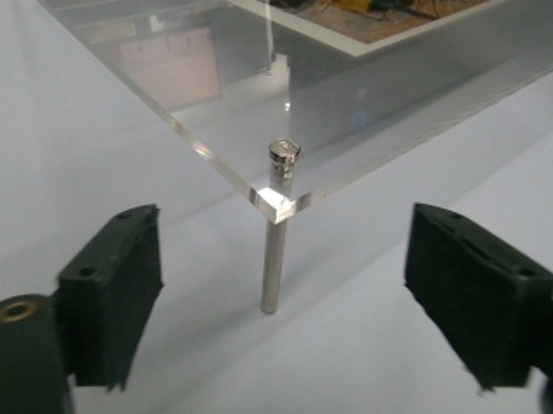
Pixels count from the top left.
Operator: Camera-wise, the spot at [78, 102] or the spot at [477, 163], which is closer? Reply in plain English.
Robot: The spot at [78, 102] is the nearer one.
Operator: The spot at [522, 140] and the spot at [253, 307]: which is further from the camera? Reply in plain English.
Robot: The spot at [522, 140] is the farther one.
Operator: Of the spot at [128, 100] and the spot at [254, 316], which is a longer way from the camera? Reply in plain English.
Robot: It's the spot at [128, 100].
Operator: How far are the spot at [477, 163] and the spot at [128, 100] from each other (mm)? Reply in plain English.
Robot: Roughly 190 millimetres.
